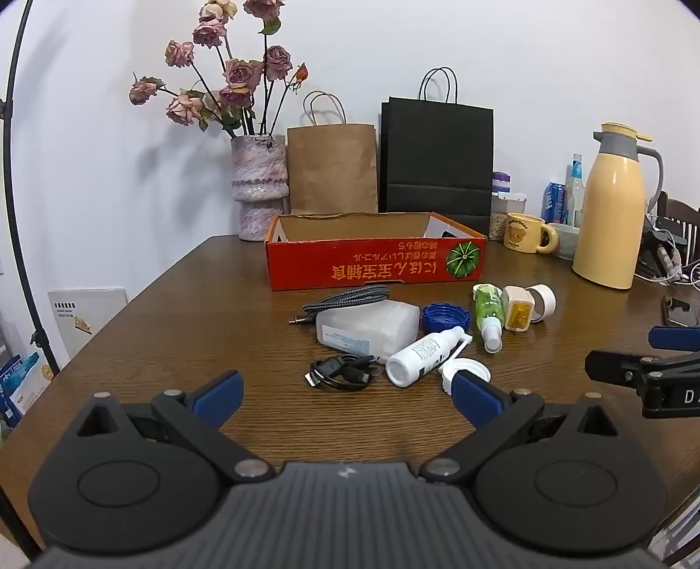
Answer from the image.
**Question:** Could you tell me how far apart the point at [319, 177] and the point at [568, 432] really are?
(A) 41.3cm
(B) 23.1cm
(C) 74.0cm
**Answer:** (C) 74.0cm

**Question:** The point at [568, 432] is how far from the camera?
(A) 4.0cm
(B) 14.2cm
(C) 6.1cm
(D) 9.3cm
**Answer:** (C) 6.1cm

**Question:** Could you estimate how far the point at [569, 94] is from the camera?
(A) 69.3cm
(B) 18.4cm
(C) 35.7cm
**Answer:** (A) 69.3cm

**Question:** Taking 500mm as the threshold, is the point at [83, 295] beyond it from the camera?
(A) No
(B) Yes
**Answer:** (B) Yes

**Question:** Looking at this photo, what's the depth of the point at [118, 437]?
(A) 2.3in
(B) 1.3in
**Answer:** (A) 2.3in

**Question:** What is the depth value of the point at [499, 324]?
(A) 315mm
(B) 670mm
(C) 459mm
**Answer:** (A) 315mm

